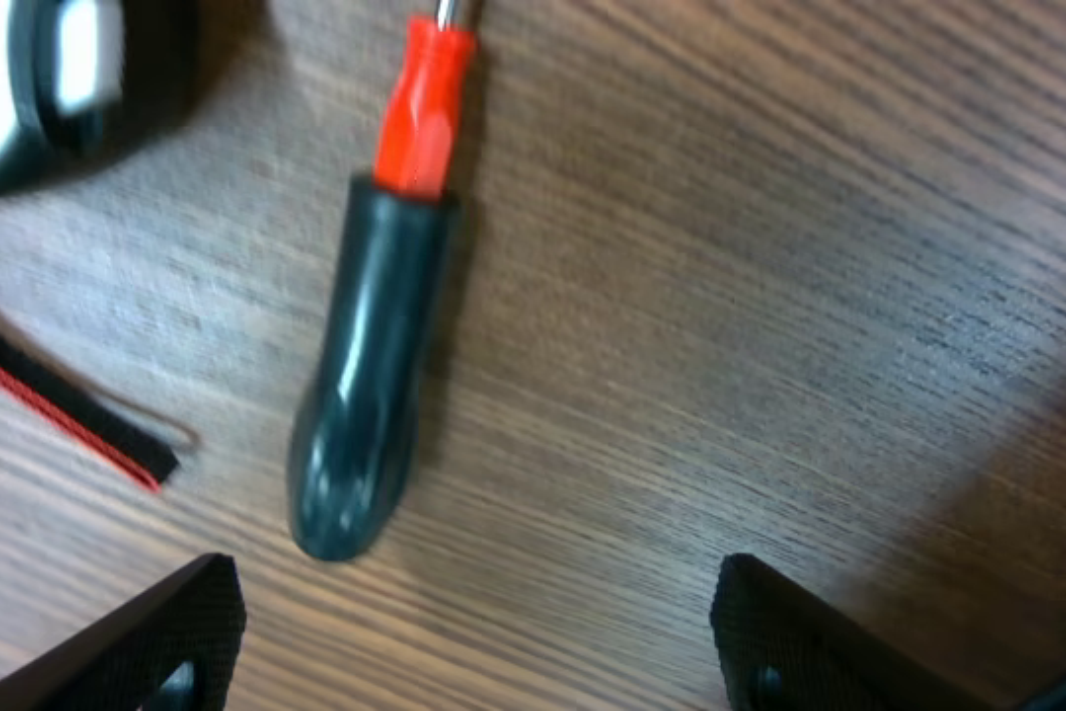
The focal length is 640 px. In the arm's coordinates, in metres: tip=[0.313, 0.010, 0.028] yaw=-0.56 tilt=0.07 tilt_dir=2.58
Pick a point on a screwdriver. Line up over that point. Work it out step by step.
Screwdriver: pixel (352, 443)
Where the gripper would land: (493, 434)
Error right in the image: about -0.024 m
Error up in the image: about 0.010 m
Image right, in the arm's axes = (cos(yaw), sin(yaw)) = (cos(-0.56), sin(-0.56)) = (0.847, -0.531)
Image up, in the arm's axes = (-sin(yaw), cos(yaw)) = (0.531, 0.847)
Move = error right * image right + error up * image up = -0.024 * (0.847, -0.531) + 0.010 * (0.531, 0.847) = (-0.015, 0.021) m
New position = tip + move = (0.313, 0.010) + (-0.015, 0.021) = (0.298, 0.031) m
Distance to move = sqrt((-0.015)^2 + 0.021^2) = 0.026 m
Lined up before the move (within 0.02 m)? 0.026 >= 0.02, so no
